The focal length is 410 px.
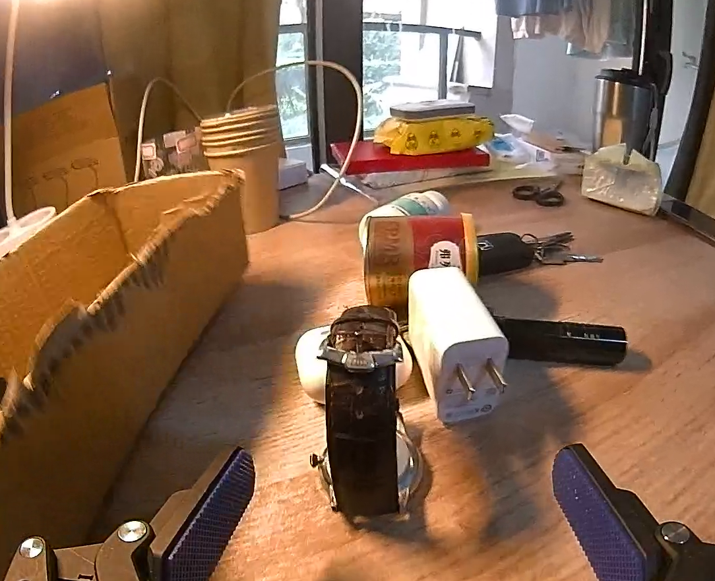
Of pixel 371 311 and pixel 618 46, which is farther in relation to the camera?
pixel 618 46

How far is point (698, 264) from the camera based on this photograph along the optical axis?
27.8cm

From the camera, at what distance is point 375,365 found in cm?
11.5

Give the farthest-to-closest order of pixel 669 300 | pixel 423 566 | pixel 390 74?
pixel 390 74
pixel 669 300
pixel 423 566

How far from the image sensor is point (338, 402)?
0.371ft

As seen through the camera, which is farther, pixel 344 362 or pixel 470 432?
pixel 470 432

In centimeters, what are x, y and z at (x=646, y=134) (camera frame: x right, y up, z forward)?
(39.1, 23.3, 43.3)

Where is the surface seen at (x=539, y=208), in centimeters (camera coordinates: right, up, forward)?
(18.8, 9.0, 39.0)

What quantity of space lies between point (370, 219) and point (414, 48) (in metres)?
2.34

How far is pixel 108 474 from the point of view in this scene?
136 mm

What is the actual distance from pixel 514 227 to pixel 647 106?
12.85 inches

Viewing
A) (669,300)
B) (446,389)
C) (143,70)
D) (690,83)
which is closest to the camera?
(446,389)

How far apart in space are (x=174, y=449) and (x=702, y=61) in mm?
1267

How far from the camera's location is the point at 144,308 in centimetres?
15.9

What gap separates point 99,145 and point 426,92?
2.28 meters

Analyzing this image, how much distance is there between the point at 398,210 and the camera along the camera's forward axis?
28.0 cm

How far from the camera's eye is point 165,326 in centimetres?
17.8

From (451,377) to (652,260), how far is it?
0.27m

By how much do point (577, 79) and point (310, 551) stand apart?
275.5cm

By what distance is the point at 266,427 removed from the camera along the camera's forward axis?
0.17 meters

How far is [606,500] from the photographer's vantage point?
0.07 meters

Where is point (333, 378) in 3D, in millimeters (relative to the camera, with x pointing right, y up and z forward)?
(-7, -25, 115)

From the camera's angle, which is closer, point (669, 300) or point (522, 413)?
point (522, 413)
